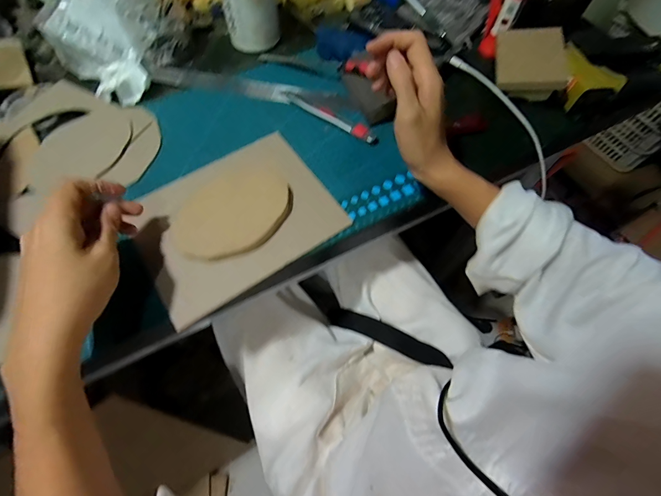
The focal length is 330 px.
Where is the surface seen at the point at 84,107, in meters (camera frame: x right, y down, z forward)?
(-0.311, -0.179, 0.423)

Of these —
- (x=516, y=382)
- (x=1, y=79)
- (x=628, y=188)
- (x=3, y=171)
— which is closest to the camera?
(x=516, y=382)

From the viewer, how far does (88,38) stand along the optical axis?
44.8 centimetres

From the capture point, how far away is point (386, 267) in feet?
1.551

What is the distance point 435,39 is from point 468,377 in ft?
1.436

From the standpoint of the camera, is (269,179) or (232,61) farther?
(232,61)

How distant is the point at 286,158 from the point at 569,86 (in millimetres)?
374

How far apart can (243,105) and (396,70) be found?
227 mm

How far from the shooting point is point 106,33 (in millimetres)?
460

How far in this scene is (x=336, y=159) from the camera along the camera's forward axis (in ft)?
1.328

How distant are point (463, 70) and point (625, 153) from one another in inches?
44.10

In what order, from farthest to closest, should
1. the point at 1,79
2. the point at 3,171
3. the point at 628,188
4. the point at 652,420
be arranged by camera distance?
the point at 628,188 > the point at 1,79 > the point at 3,171 > the point at 652,420

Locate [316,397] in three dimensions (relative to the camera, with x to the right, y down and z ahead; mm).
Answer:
(-18, 188, 418)

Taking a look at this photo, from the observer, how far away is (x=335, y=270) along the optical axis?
1.670ft

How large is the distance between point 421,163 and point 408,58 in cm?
9.5

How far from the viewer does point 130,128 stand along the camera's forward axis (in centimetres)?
41.7

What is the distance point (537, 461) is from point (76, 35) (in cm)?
66.3

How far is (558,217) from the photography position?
1.069 ft

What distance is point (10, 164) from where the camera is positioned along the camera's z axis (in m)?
0.394

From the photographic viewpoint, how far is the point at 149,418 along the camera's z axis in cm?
80.2

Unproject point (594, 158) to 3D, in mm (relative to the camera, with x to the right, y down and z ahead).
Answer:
(1004, -340, 1270)

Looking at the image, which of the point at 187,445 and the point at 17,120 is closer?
the point at 17,120

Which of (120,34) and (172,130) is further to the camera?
(120,34)
